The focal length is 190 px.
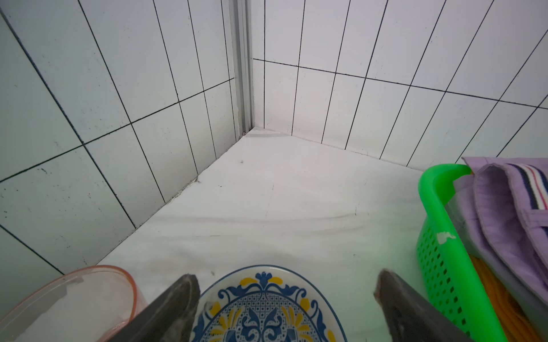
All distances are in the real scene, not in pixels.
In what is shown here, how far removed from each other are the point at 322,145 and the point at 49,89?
40.2 centimetres

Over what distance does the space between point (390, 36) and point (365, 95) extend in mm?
85

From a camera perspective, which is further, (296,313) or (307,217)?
(307,217)

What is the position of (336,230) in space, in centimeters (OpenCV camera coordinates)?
(8.4, 7.9, 26.6)

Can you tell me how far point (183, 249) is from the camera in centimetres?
23.4

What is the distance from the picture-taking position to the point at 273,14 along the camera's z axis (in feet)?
1.069

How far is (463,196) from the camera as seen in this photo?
0.186 m

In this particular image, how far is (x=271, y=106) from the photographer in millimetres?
413

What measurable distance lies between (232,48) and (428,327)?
442 millimetres

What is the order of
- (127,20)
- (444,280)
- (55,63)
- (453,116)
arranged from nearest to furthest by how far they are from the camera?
(444,280), (55,63), (127,20), (453,116)

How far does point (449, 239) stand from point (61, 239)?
0.405 meters

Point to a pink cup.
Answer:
(74, 295)

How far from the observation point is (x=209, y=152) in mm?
422

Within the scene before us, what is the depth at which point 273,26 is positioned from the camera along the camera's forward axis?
1.099ft

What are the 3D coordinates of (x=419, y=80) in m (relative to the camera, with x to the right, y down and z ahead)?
(0.230, -0.135, 0.307)

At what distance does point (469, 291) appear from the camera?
0.408 ft

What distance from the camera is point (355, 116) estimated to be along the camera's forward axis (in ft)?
1.199

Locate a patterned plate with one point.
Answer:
(266, 311)

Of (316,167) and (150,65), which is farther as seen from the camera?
(316,167)
